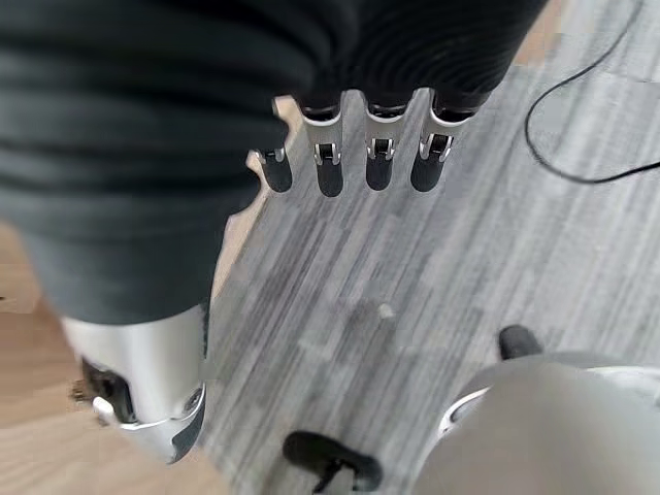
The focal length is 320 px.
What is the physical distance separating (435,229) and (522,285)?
178 millimetres

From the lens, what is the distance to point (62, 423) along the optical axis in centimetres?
47.0

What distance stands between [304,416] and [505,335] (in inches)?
15.76

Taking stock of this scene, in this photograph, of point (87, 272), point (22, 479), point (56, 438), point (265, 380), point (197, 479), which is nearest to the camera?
point (87, 272)

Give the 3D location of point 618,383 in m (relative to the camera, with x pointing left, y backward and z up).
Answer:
(-0.159, -0.168, -0.063)

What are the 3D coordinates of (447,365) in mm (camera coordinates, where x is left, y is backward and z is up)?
(-241, -590, -186)

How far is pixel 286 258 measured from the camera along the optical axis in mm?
706

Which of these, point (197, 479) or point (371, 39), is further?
point (197, 479)

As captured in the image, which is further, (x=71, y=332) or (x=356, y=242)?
(x=356, y=242)

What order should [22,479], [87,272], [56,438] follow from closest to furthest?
[87,272] < [22,479] < [56,438]

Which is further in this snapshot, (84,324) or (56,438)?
(56,438)

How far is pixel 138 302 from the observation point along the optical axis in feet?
0.224

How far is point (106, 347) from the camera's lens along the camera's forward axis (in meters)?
0.072

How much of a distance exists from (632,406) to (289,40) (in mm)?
206

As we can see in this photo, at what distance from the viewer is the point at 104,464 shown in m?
0.461

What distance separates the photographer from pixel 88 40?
41 millimetres

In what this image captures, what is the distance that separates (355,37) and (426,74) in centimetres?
2.2

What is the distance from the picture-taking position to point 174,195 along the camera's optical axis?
0.187ft

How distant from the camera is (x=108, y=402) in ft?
0.268

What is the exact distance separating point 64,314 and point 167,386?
3.0cm

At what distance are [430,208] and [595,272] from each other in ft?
0.962

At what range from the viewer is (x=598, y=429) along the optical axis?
0.448 feet

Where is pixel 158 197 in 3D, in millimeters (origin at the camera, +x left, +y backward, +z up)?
(26, -56, 11)
